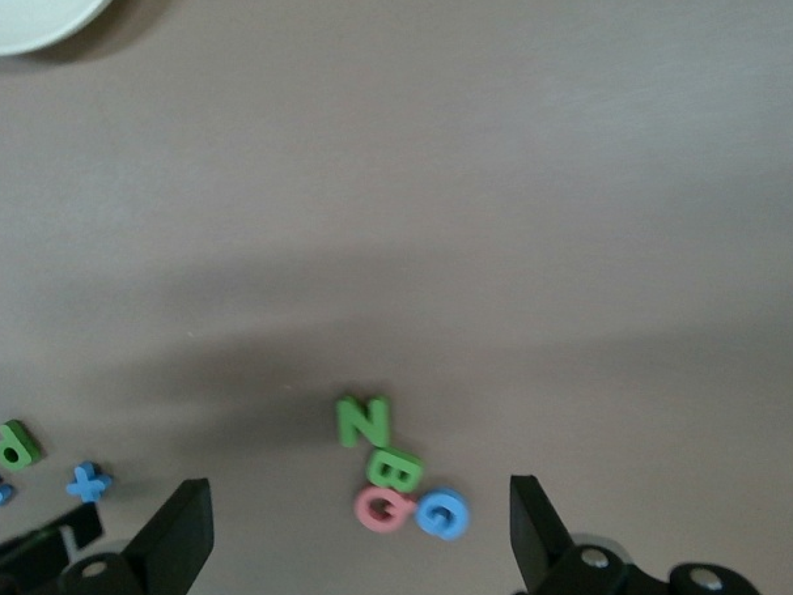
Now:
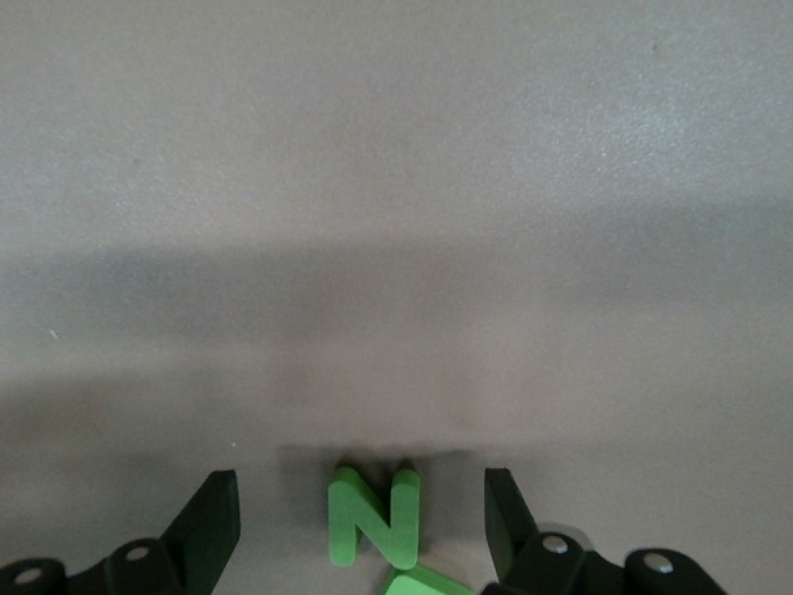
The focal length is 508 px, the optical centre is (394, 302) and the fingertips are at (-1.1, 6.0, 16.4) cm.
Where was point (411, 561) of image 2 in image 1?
[386, 442]
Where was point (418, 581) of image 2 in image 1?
[390, 453]
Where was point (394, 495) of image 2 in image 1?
[372, 406]
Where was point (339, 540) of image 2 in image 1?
[345, 433]
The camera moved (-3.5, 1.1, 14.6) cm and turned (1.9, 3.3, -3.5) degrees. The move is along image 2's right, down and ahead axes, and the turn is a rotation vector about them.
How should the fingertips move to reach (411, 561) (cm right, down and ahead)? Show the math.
Match in image 1: (386, 442)
Lens distortion: small
With the camera's turn undone = (386, 442) rotated by (-1.9, -3.3, 3.5) degrees = (347, 459)
Parallax in y = 459 − 561 = -102 px
Pixels from centre = 459 − 302 = 157 px
Depth = (focal length × move down − pixels from centre × move ahead) / parallax = (508 × 1.1 − 157 × 14.6) / (-102) = (558.8 − 2292.2) / (-102) = -1733.4 / (-102) = 17.0 cm
Right of the camera = (x − centre x) × depth / focal length = (411 − 394) × 17.0 / 508 = 0.6 cm
Down from the camera = (y − centre y) × depth / focal length = (561 − 302) × 17.0 / 508 = 8.7 cm
Offset = (right, down, depth) − fingertips = (0.6, 8.7, 17.0) − (-1.1, 6.0, 16.4) = (1.7, 2.7, 0.6) cm
Is that point where the fingertips would close? no
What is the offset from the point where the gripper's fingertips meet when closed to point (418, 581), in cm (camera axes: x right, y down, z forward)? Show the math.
Match in image 1: (390, 453)
Lens distortion: small
With the camera's turn undone = (390, 453) rotated by (-1.9, -3.3, 3.5) degrees = (351, 471)
Parallax in y = 471 − 581 = -110 px
Pixels from centre = 471 − 302 = 169 px
Depth = (focal length × move down − pixels from centre × move ahead) / parallax = (508 × 1.1 − 169 × 14.6) / (-110) = (558.8 − 2467.4) / (-110) = -1908.6 / (-110) = 17.4 cm
Right of the camera = (x − centre x) × depth / focal length = (418 − 394) × 17.4 / 508 = 0.8 cm
Down from the camera = (y − centre y) × depth / focal length = (581 − 302) × 17.4 / 508 = 9.6 cm
Offset = (right, down, depth) − fingertips = (0.8, 9.6, 17.4) − (-1.1, 6.0, 16.4) = (1.9, 3.6, 1.0) cm
Is that point where the fingertips would close? no
